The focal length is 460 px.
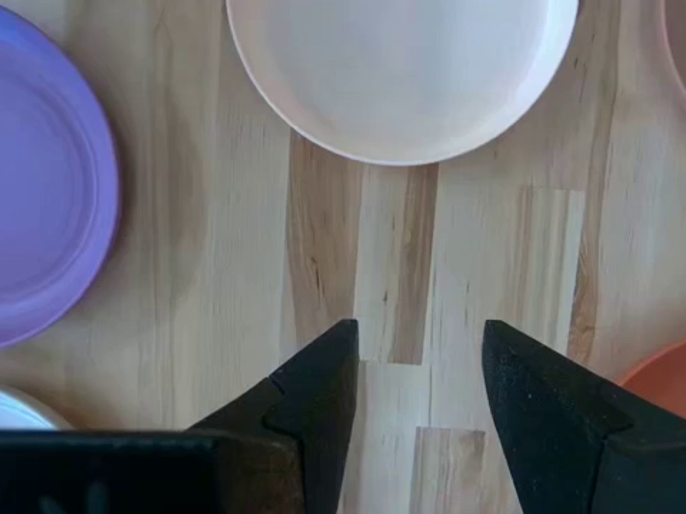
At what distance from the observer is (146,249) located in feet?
0.955

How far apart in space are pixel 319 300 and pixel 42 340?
176 mm

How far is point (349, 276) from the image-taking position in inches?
11.03

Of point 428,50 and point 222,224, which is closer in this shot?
point 428,50

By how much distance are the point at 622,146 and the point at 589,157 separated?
20mm

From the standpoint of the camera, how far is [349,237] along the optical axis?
27.8 centimetres

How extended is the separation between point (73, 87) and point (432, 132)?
0.202 m

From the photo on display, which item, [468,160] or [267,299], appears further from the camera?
[267,299]

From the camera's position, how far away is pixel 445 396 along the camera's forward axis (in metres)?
0.282

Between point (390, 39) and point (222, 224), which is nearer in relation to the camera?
point (390, 39)

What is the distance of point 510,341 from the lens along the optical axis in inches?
3.49

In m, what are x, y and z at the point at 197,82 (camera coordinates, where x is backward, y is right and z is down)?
(-0.278, -0.084, -0.102)

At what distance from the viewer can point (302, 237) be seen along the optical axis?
281mm

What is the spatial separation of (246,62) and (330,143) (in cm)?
6.5

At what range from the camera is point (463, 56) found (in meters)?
0.260

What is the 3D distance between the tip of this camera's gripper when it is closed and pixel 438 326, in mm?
175

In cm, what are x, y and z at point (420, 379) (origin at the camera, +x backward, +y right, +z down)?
(-28.2, 4.8, 7.5)

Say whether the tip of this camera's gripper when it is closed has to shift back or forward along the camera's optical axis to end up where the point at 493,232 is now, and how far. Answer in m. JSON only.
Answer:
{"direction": "forward", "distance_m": 0.161}

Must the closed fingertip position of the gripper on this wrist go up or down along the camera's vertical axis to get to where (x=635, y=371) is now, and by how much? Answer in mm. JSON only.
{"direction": "down", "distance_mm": 43}

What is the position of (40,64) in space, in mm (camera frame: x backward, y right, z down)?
(-278, -171, -109)

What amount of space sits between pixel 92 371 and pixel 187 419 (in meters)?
0.067

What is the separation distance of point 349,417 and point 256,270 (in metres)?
0.203

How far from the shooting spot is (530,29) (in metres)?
0.252

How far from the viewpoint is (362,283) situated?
0.280m

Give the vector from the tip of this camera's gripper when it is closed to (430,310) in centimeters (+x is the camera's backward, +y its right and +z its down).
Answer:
(-16.9, 3.4, 1.2)
